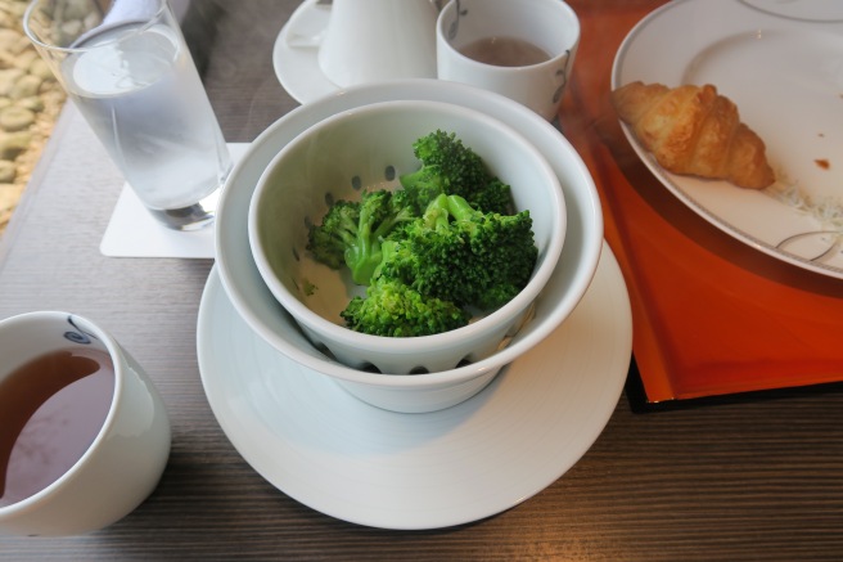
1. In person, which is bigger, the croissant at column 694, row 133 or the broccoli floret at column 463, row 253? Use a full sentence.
By real-world size, the winner out of the croissant at column 694, row 133 and the broccoli floret at column 463, row 253 is the croissant.
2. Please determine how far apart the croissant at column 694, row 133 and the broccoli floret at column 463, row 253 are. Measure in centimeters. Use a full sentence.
The estimated distance from the broccoli floret at column 463, row 253 to the croissant at column 694, row 133 is 18.9 centimetres.
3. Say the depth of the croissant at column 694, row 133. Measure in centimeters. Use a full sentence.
The camera sees the croissant at column 694, row 133 at a depth of 41.5 centimetres.
